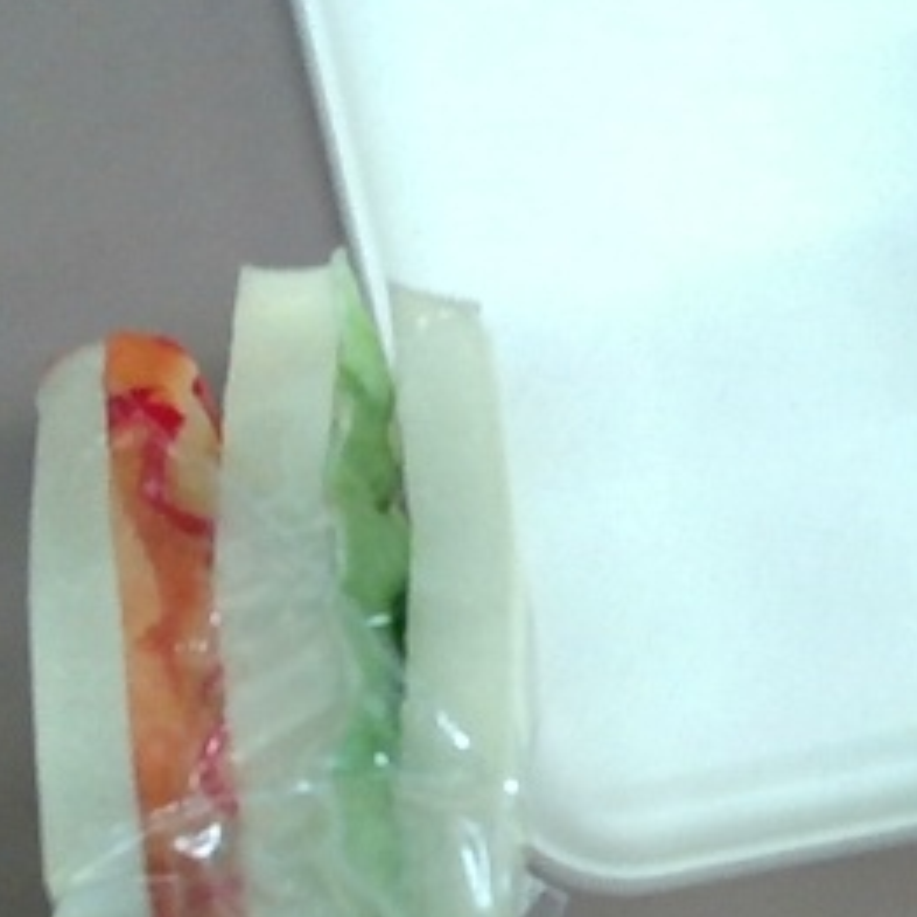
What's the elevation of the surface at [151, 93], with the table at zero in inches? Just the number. 0.0
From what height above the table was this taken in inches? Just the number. 11.6
